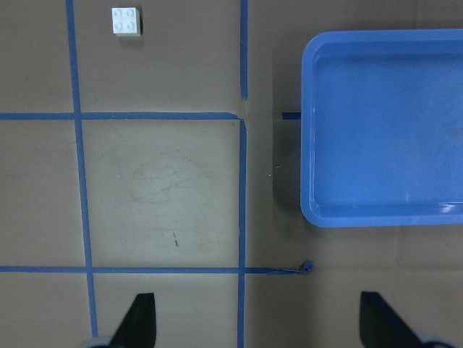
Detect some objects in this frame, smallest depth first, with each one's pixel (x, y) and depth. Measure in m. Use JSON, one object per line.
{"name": "white toy brick", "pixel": [126, 20], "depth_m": 0.449}
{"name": "blue plastic tray", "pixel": [382, 115], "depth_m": 0.486}

